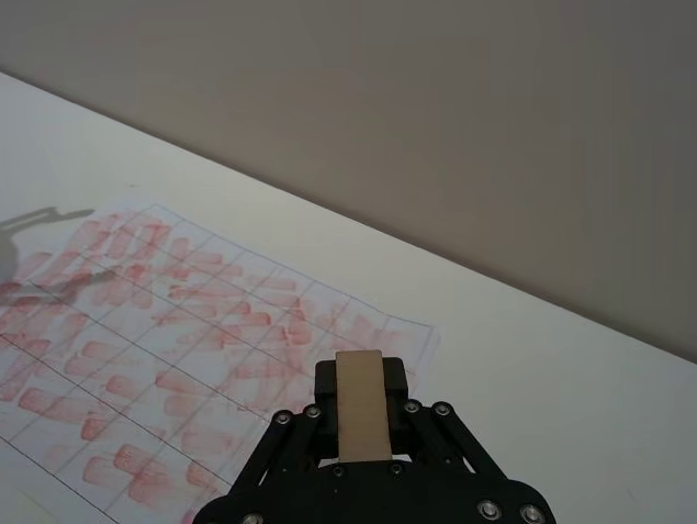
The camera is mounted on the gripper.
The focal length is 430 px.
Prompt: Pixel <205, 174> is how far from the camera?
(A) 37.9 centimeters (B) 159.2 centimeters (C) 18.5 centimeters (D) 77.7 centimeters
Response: A

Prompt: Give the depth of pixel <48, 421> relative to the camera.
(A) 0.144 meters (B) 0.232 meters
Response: B

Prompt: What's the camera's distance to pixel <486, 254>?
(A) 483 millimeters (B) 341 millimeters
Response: B

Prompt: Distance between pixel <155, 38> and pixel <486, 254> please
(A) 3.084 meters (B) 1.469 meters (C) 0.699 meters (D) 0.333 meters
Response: D

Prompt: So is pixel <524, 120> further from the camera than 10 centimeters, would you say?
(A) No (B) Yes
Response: B

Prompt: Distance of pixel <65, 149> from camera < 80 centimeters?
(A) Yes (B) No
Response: A

